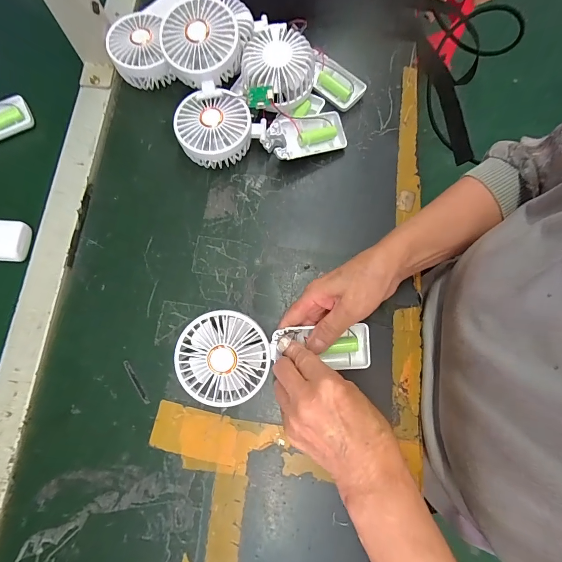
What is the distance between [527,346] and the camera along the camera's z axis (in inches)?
8.79

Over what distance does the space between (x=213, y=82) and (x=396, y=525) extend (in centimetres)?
44.6

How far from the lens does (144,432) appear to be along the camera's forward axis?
0.32 meters

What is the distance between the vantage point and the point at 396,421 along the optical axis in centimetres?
32.9

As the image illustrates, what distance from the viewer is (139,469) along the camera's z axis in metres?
0.32

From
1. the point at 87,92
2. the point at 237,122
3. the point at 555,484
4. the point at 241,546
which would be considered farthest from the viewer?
the point at 87,92

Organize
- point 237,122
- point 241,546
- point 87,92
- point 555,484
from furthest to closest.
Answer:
1. point 87,92
2. point 237,122
3. point 241,546
4. point 555,484

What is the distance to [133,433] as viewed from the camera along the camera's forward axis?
323 millimetres

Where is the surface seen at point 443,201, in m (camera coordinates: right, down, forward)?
(0.159, -0.078, 0.319)

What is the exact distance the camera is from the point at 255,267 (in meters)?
0.37

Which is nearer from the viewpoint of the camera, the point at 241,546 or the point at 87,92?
the point at 241,546

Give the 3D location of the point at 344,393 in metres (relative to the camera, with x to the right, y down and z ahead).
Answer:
(0.047, 0.083, 0.239)

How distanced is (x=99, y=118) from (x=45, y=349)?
28.5 cm

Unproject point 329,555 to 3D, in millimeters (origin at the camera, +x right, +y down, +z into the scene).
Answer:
(44, 254, 298)

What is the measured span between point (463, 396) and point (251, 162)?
0.34 meters

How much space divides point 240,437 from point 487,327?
24.6 cm

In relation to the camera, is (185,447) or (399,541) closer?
(399,541)

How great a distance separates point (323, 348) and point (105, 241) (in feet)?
0.91

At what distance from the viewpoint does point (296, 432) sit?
9.67 inches

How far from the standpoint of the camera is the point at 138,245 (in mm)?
376

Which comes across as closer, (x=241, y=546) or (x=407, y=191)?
(x=241, y=546)

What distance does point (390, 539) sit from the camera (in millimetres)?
219

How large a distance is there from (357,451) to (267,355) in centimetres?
11.1
